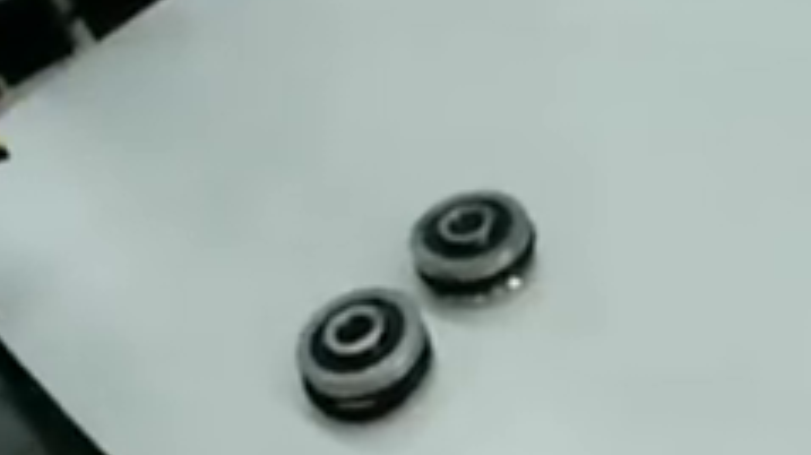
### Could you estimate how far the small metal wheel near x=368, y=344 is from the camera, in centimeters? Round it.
22 centimeters or so.

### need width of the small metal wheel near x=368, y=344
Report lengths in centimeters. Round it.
Roughly 4 centimeters.

